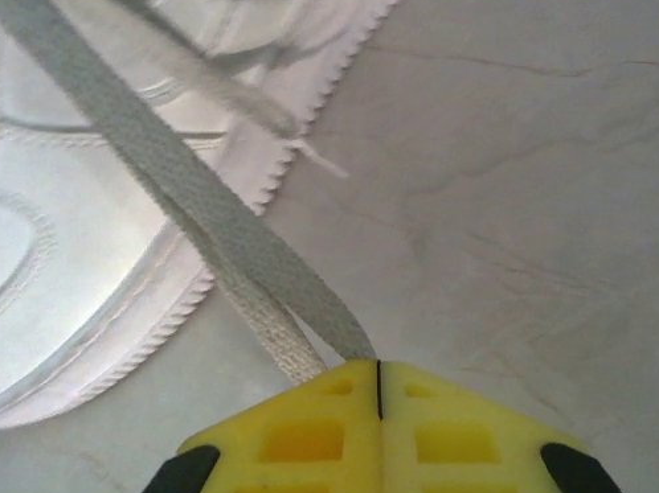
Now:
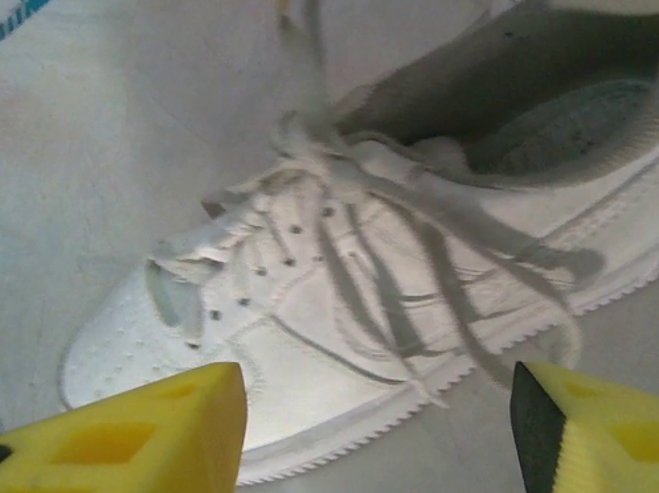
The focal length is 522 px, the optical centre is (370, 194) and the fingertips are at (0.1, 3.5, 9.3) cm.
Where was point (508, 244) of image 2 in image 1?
out of view
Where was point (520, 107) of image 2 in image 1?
out of view
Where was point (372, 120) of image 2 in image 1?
out of view
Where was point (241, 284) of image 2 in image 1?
out of view
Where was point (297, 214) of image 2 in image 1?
out of view
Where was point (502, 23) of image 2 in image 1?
out of view
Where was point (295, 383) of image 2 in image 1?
[85, 198]
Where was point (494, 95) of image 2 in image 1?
out of view
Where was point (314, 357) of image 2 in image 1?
[84, 147]
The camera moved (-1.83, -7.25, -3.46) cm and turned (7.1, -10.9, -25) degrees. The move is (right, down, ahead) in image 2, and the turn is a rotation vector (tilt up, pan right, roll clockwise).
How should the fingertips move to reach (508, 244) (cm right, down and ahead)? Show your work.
In image 1: out of view, so can't triangulate
Depth: about 13.7 cm
Right of the camera = (x - centre x) * depth / focal length = (508 - 370) * 13.7 / 522 = 3.6 cm
Down from the camera = (y - centre y) * depth / focal length = (244 - 194) * 13.7 / 522 = 1.3 cm
Offset = (right, down, depth) - fingertips = (3.6, 1.3, 13.7) - (0.1, 3.5, 9.3) = (3.5, -2.2, 4.4) cm
Would closing now pinch that exact spot? no
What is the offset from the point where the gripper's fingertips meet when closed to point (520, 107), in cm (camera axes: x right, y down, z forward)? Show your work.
In image 1: out of view, so can't triangulate
Depth: about 18.2 cm
Right of the camera = (x - centre x) * depth / focal length = (520 - 370) * 18.2 / 522 = 5.2 cm
Down from the camera = (y - centre y) * depth / focal length = (107 - 194) * 18.2 / 522 = -3.0 cm
Offset = (right, down, depth) - fingertips = (5.2, -3.0, 18.2) - (0.1, 3.5, 9.3) = (5.1, -6.5, 8.9) cm
Would closing now pinch that exact spot? no
